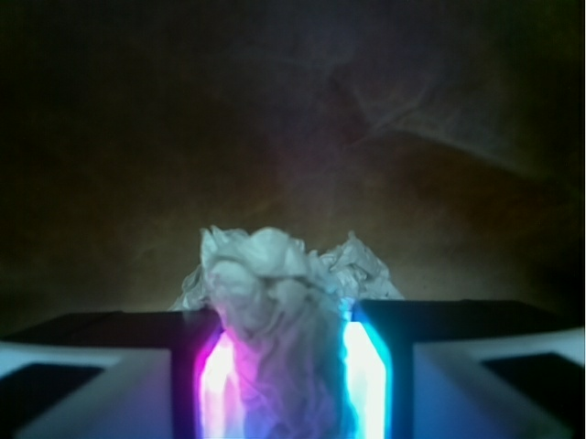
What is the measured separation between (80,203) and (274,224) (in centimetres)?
4.6

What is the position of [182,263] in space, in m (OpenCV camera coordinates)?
(-0.025, 0.010, 0.079)

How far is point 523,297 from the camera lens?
84mm

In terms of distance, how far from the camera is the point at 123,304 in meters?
0.08

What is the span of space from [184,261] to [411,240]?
6.1 centimetres

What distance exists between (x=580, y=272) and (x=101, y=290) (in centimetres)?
14.1

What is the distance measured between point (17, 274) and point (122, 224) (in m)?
0.04

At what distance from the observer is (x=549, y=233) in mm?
80

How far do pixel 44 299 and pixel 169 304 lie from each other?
0.03 metres

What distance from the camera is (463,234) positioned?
0.08m

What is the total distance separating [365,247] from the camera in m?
0.08

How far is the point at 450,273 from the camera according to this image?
0.277ft

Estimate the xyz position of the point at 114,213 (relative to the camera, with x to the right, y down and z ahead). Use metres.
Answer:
(-0.038, -0.002, 0.069)

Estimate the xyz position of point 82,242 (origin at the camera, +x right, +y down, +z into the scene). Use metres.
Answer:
(-0.048, 0.005, 0.072)

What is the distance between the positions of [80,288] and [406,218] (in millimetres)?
88

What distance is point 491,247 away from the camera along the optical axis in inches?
3.29

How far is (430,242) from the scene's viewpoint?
8.2cm

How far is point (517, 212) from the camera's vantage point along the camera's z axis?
7.8 centimetres
